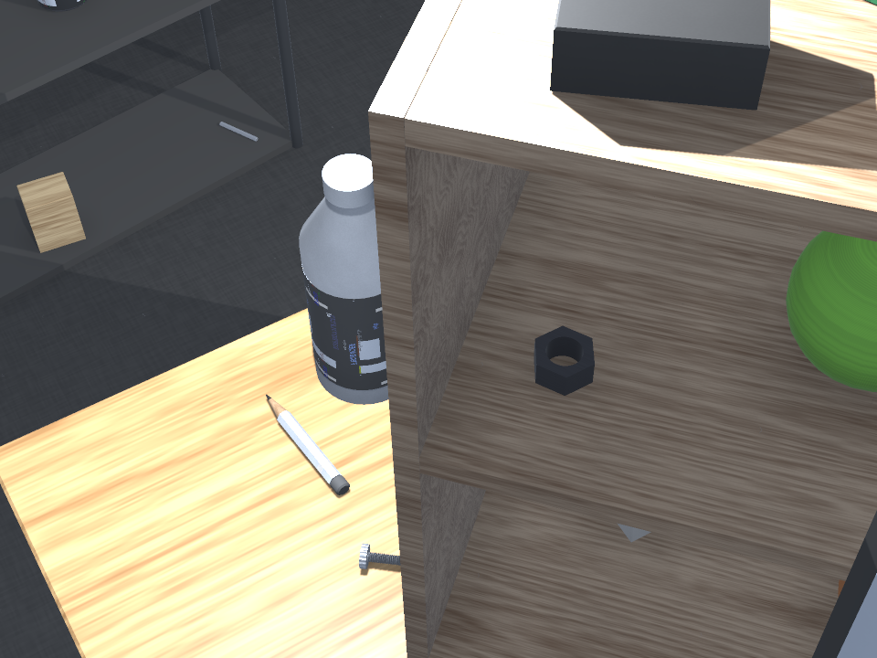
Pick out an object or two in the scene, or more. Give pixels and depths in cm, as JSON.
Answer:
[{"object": "bolt", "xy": [375, 557], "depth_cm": 76.6}, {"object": "bottle", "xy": [345, 283], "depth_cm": 76.0}]

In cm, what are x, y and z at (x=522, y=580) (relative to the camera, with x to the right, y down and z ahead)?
(4.7, 14.1, 75.2)

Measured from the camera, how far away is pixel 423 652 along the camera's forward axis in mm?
716

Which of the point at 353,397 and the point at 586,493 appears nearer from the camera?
the point at 586,493

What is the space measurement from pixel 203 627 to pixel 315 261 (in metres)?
0.214

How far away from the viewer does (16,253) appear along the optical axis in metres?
1.943

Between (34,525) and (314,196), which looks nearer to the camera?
(34,525)

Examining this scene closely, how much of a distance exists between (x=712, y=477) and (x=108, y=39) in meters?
1.377

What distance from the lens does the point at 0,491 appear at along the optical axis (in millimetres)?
1696

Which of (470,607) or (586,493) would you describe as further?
(470,607)

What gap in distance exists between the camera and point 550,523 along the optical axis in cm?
77.6

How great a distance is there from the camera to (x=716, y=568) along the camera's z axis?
75.5cm

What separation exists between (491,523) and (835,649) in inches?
13.04

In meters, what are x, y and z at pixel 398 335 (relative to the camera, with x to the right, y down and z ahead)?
(-0.015, 0.003, 0.515)

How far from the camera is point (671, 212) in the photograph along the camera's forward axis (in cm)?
66.8

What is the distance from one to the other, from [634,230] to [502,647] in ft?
0.783

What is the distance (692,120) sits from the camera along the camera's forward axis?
426 mm

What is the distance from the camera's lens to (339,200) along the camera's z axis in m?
0.735
